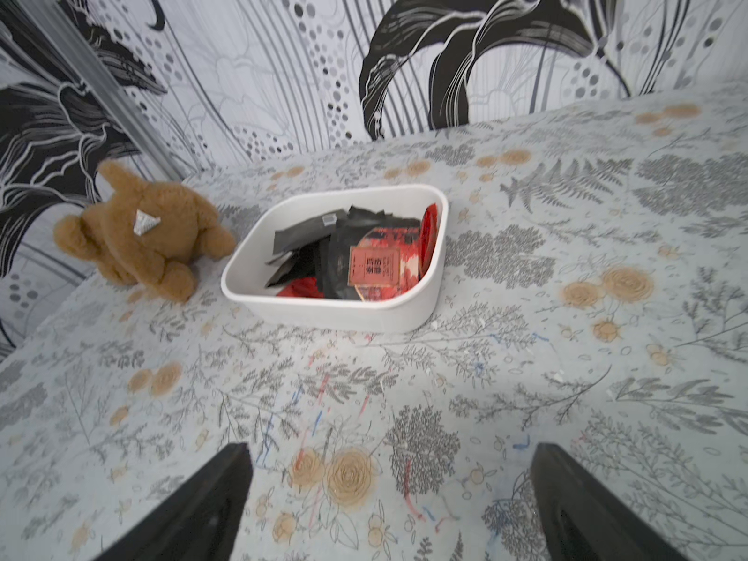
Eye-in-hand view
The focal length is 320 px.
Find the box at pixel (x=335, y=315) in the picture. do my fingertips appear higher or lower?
lower
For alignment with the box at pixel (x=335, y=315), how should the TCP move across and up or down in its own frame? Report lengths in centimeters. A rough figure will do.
6 cm to the left; 7 cm down
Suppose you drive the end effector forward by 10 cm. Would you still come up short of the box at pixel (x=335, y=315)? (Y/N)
Y
